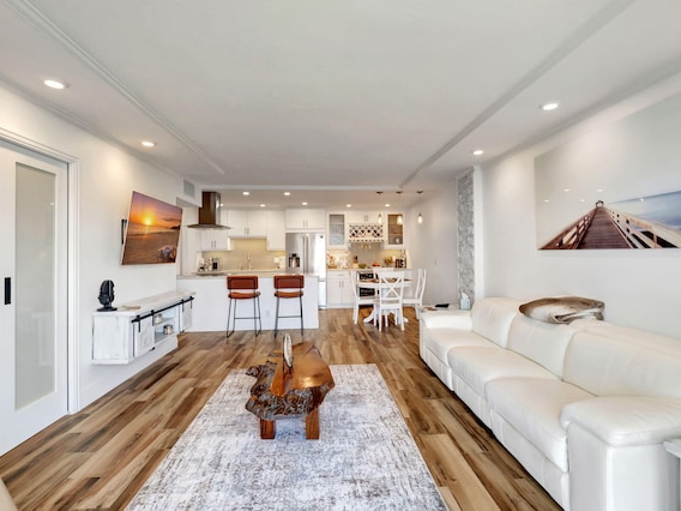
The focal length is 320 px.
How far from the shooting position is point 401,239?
880 centimetres

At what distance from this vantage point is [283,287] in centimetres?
555

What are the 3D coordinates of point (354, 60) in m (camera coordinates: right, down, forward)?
(0.09, -1.21, 2.02)

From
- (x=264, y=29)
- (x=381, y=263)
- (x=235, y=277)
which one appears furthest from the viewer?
(x=381, y=263)

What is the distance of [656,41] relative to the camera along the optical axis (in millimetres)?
1745

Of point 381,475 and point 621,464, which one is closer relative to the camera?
point 621,464

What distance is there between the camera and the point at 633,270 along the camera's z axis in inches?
88.3

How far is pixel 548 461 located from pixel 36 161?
4034mm

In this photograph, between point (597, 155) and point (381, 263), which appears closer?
point (597, 155)

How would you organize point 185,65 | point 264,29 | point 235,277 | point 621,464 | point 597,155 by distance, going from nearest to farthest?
point 621,464, point 264,29, point 185,65, point 597,155, point 235,277

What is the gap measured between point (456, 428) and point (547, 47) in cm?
262

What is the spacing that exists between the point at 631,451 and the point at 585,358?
932 millimetres

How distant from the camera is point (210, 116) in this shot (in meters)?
2.86

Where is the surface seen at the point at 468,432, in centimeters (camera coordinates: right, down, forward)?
(95, 132, 239)

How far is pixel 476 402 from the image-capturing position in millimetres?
2507

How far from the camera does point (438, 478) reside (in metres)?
1.90

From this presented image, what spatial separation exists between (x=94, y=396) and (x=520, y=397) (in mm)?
3640

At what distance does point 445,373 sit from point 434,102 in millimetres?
2453

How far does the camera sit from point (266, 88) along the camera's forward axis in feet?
7.74

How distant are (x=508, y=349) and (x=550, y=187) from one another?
157cm

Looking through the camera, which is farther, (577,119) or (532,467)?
(577,119)

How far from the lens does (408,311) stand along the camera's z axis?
297 inches

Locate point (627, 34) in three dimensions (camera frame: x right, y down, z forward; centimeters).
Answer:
(154, -118, 169)
